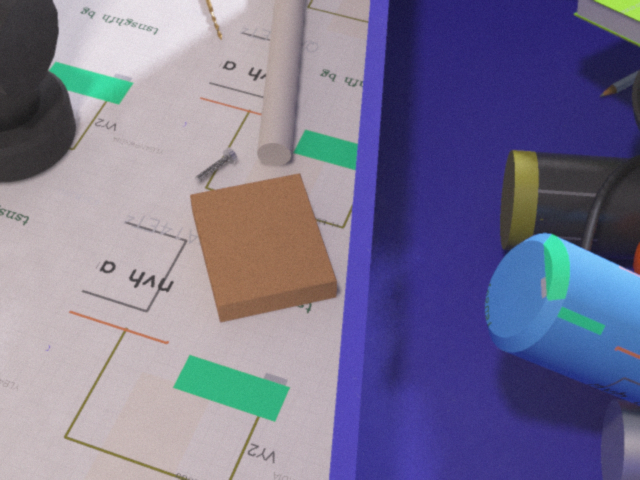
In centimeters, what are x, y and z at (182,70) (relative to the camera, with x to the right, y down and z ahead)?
(-10.9, -13.5, 84.6)

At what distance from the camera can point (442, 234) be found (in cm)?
74.3

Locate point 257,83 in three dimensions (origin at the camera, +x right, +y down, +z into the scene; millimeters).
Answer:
(-49, -123, 837)

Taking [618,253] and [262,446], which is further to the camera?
[618,253]

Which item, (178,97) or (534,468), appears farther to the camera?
(178,97)

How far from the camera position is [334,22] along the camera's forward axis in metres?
0.883

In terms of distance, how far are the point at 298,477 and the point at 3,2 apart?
0.351 m

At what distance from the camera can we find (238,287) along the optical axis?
69.2cm

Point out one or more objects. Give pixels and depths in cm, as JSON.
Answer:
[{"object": "bolt", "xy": [226, 158], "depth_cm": 77.8}]

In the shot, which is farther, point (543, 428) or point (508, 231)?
point (508, 231)

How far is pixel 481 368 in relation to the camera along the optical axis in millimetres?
677

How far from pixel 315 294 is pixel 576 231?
0.573 ft

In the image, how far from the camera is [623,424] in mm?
591

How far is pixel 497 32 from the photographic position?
0.873 m

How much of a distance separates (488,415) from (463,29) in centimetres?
35.6

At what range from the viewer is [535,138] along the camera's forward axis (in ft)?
2.625

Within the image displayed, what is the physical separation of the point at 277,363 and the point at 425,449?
0.110m

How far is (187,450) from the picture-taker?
0.643 meters
